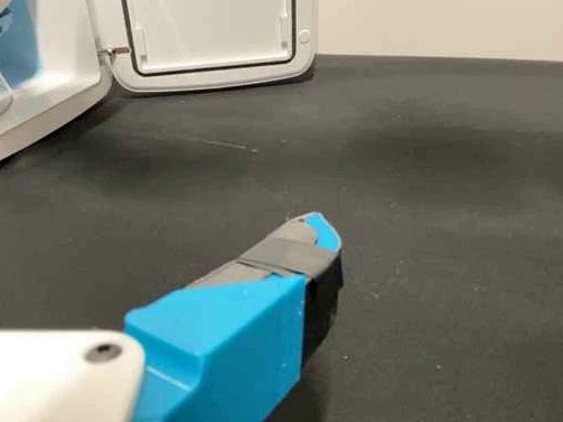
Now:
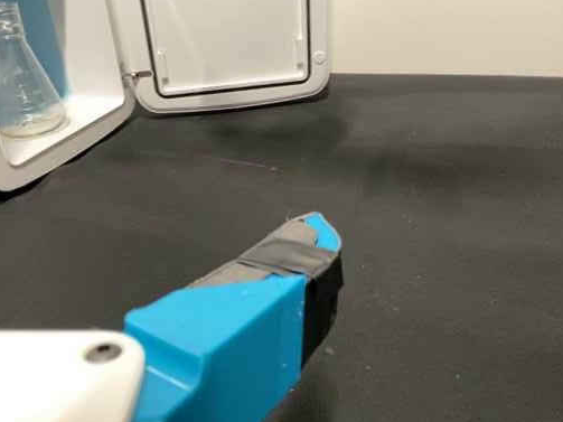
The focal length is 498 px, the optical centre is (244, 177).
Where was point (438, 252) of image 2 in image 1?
[421, 237]
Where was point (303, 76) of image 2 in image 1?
[287, 56]
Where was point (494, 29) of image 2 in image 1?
[482, 10]
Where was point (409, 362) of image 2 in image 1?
[389, 352]
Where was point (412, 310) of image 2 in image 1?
[394, 298]
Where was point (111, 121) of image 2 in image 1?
[86, 99]
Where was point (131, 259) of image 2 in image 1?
[101, 243]
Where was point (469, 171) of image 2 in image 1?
[455, 155]
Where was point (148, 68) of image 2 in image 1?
[125, 44]
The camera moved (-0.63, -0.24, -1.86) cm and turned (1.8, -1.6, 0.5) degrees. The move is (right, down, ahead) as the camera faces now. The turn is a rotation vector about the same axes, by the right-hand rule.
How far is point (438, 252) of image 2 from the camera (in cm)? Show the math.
Same point in image 1: (421, 237)
Lens distortion: small
Corrected for the turn = (421, 237) rotated by (-1.8, 1.6, -0.5) degrees = (438, 252)
Parallax in x = 438 − 438 = 0 px, too small to triangulate
Depth ≈ 36.1 cm
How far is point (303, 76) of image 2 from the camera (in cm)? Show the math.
Same point in image 1: (287, 56)
Lens distortion: small
Corrected for the turn = (287, 56) rotated by (-1.8, 1.6, -0.5) degrees = (300, 72)
Parallax in y = 72 − 76 = -4 px, too small to triangulate
Depth ≈ 67.9 cm
